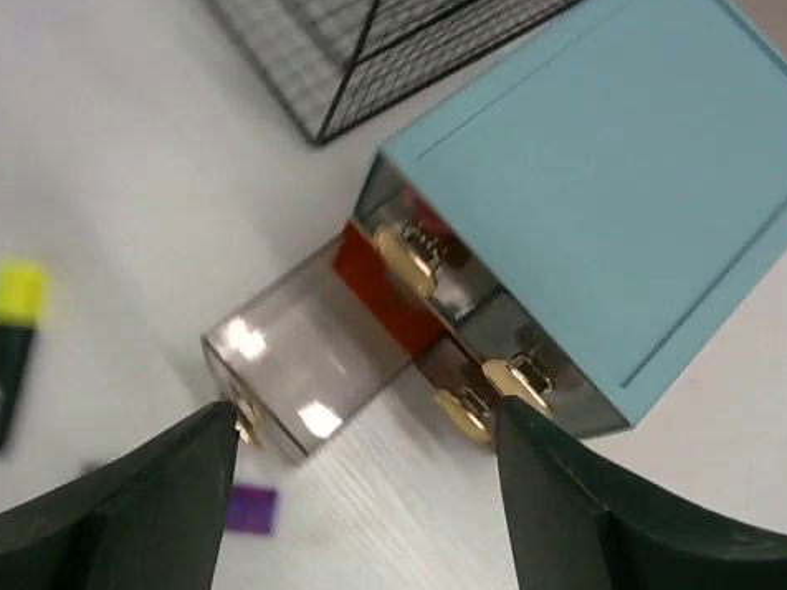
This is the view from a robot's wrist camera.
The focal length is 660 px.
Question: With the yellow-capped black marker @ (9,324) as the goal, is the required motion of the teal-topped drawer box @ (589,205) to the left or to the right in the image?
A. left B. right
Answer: A

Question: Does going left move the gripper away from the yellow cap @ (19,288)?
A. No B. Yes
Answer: A

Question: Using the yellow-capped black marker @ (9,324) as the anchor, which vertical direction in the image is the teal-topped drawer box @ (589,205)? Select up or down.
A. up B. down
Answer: A

